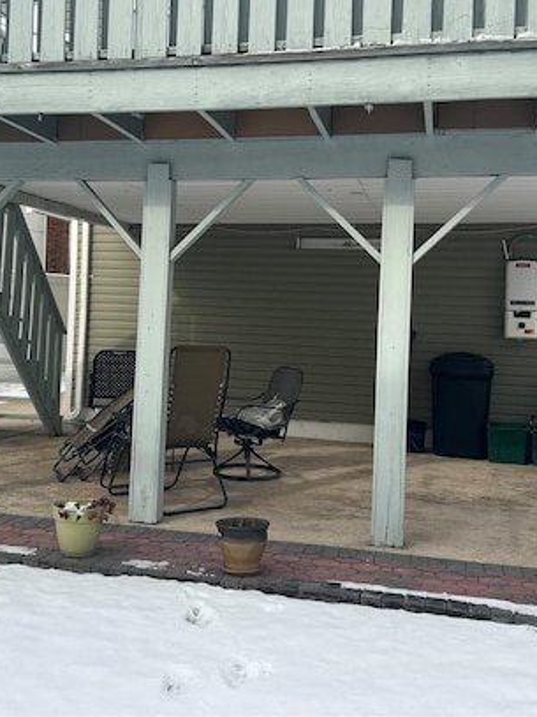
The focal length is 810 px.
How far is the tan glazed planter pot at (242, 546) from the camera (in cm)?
407.8
